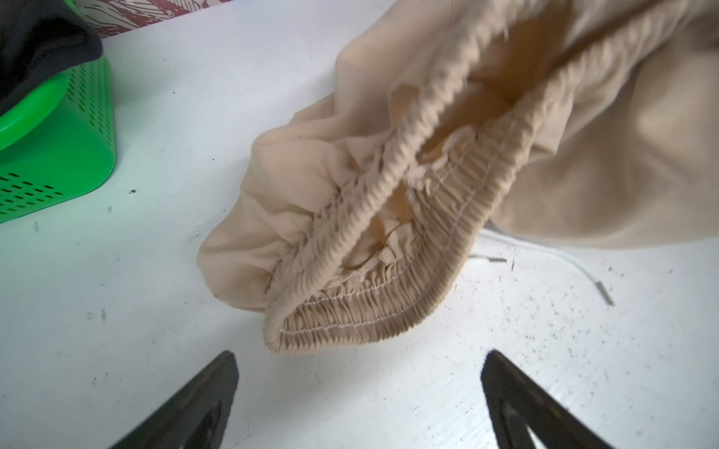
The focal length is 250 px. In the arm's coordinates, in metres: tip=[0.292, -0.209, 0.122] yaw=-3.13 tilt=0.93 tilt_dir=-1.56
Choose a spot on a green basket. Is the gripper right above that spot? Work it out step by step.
Green basket: at (58, 128)
Spot straight below the gripper: (354, 360)
Error right in the picture ~ -0.232 m
Error up in the picture ~ 0.153 m
Picture right, in the arm's axes = (cos(yaw), sin(yaw)) = (cos(-3.13), sin(-3.13)) = (-1.000, -0.012)
Picture up, in the arm's axes = (-sin(yaw), cos(yaw)) = (0.012, -1.000)
Move = error right * picture right + error up * picture up = -0.232 * (-1.000, -0.012) + 0.153 * (0.012, -1.000) = (0.234, -0.150) m
Goal = tip + move = (0.292, -0.209) + (0.234, -0.150) = (0.526, -0.359) m
Length of the move = sqrt(0.234**2 + (-0.150)**2) = 0.278 m
Lined up (within 0.02 m)? 0.278 >= 0.02, so no
